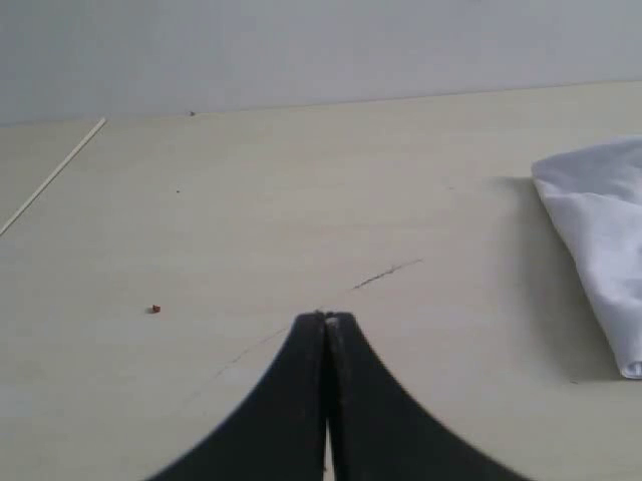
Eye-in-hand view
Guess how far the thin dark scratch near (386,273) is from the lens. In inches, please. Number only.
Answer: 15
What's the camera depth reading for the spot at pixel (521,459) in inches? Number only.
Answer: 10
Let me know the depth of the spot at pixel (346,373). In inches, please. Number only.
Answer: 3
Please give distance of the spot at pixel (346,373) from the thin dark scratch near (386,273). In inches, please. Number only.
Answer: 12
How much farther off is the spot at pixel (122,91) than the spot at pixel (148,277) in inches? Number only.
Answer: 10
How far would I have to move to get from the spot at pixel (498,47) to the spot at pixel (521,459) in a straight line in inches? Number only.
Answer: 20
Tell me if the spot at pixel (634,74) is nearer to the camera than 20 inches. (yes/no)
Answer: No.
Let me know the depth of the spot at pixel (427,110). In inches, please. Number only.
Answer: 25
